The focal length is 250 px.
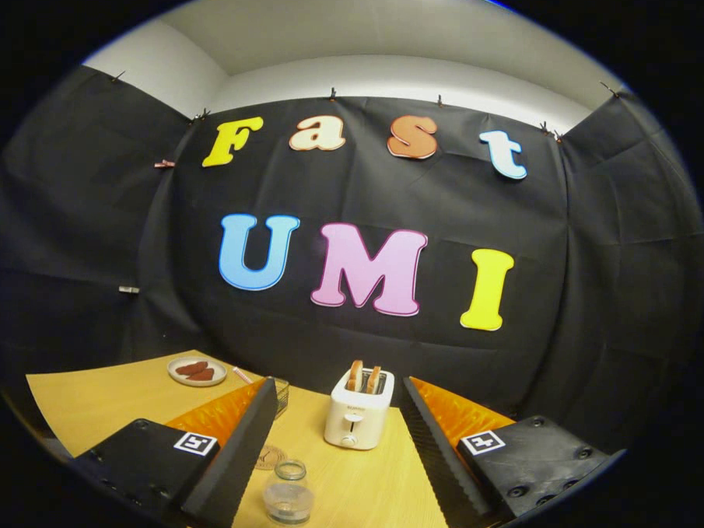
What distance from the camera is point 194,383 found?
1.802 feet

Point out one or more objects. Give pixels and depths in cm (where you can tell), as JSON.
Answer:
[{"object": "small clear glass bottle", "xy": [286, 493]}, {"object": "plate", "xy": [197, 372], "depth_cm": 61.5}, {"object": "thin pink stick", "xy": [243, 375]}, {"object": "white toaster", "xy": [358, 412], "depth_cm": 41.4}, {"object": "wooden table", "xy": [102, 400]}, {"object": "round coaster", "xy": [269, 458], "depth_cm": 30.2}]

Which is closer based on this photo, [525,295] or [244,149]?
[525,295]

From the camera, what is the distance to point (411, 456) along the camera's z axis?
38.7 cm

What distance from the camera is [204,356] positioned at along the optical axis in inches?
30.85

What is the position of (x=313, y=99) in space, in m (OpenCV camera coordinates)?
(-0.170, -0.903, 0.963)

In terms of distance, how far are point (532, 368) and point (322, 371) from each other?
2.528 ft

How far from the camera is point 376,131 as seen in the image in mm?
888

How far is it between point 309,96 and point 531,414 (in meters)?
1.91

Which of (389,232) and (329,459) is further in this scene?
(389,232)

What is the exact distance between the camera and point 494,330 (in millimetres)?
724

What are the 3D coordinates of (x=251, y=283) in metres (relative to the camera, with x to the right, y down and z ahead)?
(-0.354, 0.076, 0.850)

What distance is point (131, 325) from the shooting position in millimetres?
818

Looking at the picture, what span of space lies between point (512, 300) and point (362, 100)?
1.11 meters

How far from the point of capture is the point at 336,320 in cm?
79.3

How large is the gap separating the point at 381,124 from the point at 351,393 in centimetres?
105.3

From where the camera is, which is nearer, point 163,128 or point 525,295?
point 525,295

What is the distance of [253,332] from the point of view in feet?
2.71
